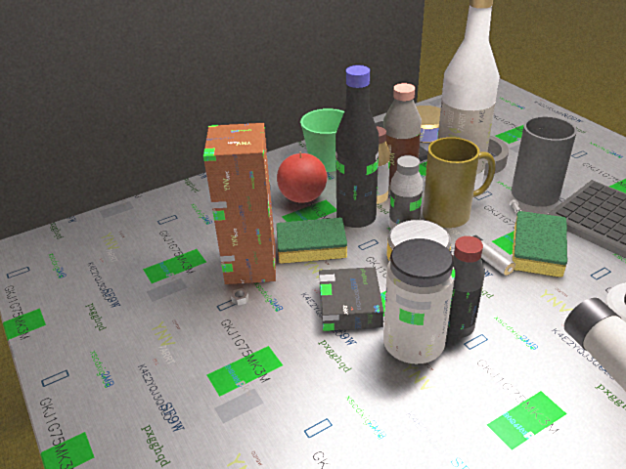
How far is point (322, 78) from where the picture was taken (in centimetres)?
139.4

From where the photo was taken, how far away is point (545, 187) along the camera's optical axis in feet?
2.997

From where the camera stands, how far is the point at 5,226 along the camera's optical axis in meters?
1.183

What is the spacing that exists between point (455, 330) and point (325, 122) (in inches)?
18.30

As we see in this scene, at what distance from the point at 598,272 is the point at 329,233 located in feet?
1.182

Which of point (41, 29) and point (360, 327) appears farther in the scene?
point (41, 29)

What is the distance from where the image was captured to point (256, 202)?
29.26 inches

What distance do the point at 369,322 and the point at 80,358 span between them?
1.129 feet

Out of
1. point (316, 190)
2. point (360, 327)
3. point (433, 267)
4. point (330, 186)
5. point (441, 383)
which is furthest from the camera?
point (330, 186)

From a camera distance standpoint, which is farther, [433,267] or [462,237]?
[462,237]

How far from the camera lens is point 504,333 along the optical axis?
2.418 ft

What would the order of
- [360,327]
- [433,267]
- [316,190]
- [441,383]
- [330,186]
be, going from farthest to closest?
1. [330,186]
2. [316,190]
3. [360,327]
4. [441,383]
5. [433,267]

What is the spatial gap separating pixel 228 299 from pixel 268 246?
0.287 ft

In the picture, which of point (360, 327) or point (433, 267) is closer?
point (433, 267)

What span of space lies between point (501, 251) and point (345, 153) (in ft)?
0.835

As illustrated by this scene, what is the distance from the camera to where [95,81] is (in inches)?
44.48

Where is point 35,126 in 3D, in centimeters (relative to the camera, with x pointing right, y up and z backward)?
(-50.0, 19.5, -111.5)

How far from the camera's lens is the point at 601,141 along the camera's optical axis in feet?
3.548

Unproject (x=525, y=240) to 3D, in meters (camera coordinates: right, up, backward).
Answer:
(0.285, -0.009, -0.829)

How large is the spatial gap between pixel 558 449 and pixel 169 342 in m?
0.444

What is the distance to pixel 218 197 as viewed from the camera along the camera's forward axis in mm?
736

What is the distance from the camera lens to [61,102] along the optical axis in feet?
3.664

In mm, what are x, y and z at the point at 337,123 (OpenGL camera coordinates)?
(42, 187, -1044)
